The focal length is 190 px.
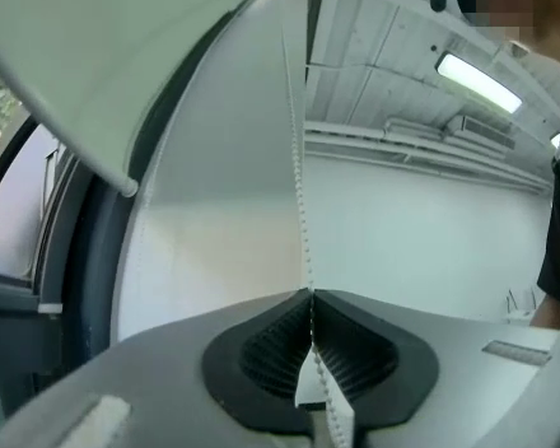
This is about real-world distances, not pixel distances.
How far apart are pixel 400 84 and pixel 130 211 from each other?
212.5 cm

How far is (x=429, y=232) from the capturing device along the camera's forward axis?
1.874 meters

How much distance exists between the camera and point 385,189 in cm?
198.2

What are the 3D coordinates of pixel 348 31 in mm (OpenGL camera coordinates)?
(473, 1459, -972)

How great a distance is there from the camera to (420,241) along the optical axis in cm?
185.6

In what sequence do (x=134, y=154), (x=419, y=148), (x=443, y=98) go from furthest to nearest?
(x=419, y=148) > (x=443, y=98) > (x=134, y=154)

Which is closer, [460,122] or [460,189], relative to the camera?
[460,122]

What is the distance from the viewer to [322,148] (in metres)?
1.973

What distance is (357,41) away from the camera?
3.396ft

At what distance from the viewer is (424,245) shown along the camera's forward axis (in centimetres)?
184.5

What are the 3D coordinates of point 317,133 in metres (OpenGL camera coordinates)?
(0.354, 0.888, -1.714)

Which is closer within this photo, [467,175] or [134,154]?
[134,154]

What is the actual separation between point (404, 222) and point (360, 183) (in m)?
0.670

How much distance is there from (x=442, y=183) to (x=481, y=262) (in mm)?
1239

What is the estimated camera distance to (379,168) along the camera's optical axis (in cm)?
203.3

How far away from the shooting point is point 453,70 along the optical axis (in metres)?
0.800

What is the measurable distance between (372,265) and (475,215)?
1.835 m

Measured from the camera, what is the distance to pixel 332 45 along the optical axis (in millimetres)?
1110

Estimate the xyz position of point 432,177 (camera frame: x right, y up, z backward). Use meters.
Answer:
(1.988, 0.574, -2.006)

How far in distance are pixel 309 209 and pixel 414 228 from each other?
1243 millimetres

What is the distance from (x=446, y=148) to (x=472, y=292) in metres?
1.865

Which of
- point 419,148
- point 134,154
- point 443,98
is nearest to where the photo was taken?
point 134,154

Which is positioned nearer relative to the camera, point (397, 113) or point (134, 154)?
point (134, 154)
